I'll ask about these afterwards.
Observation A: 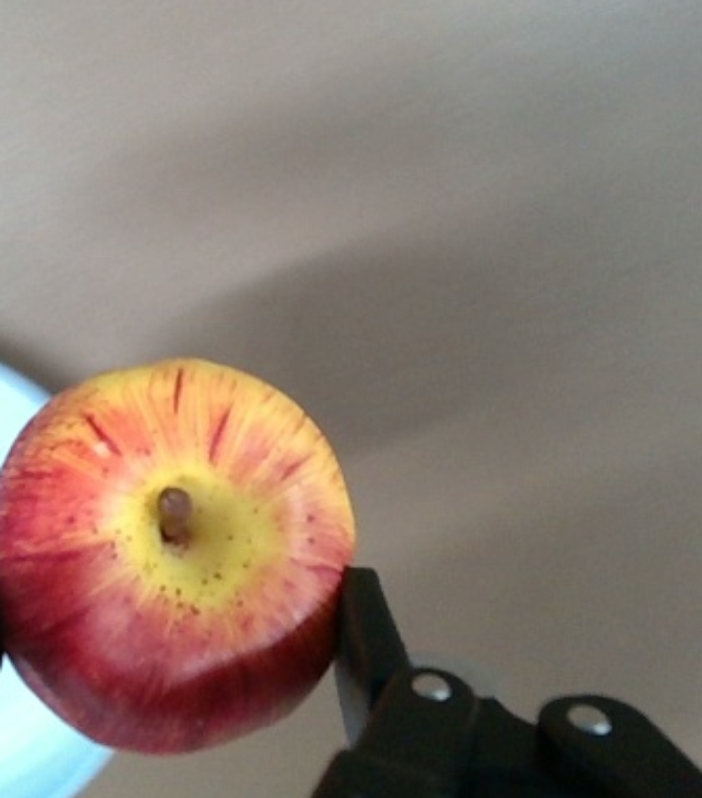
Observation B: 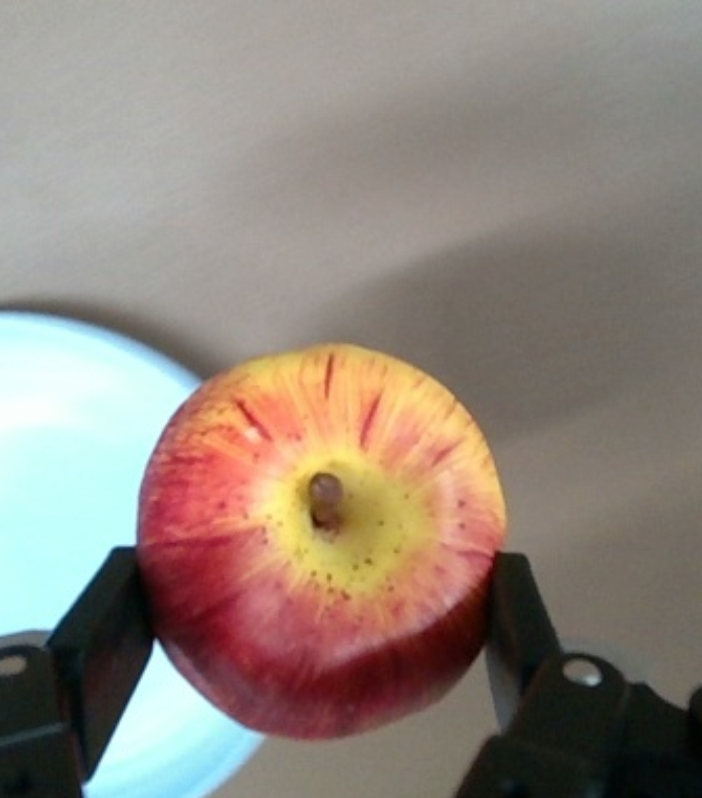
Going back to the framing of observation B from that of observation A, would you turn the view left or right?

Left.

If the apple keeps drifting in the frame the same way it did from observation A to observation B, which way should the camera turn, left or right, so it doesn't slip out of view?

Right.

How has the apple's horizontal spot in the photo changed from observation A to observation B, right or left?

Right.

